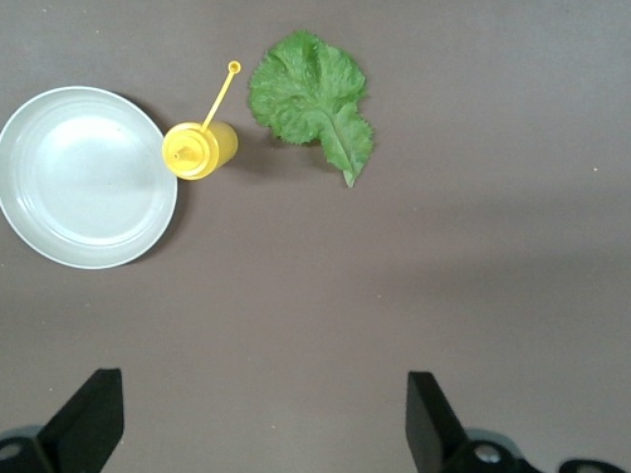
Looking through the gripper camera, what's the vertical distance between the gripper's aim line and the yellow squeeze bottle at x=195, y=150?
7.7 cm up
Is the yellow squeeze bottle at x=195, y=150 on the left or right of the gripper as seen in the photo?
left
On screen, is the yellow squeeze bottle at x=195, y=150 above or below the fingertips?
above
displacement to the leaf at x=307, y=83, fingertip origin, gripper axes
2.1 cm to the right / 14.7 cm up / 36.7 cm forward
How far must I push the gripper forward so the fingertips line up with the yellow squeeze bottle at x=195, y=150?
24.3 cm
